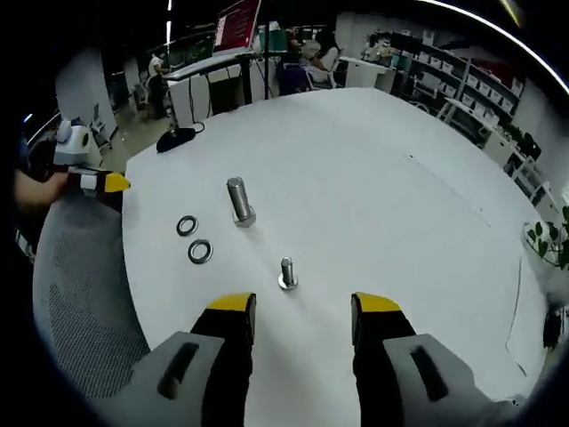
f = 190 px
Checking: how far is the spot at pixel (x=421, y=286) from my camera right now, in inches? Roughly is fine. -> roughly 8 inches
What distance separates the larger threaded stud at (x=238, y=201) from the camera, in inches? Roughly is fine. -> roughly 8 inches
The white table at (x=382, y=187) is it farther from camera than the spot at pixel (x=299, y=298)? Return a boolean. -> true
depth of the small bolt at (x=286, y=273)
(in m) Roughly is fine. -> roughly 0.17 metres
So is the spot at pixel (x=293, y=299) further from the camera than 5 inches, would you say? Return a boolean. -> true
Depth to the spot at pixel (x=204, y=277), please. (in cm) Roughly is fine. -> roughly 20 centimetres
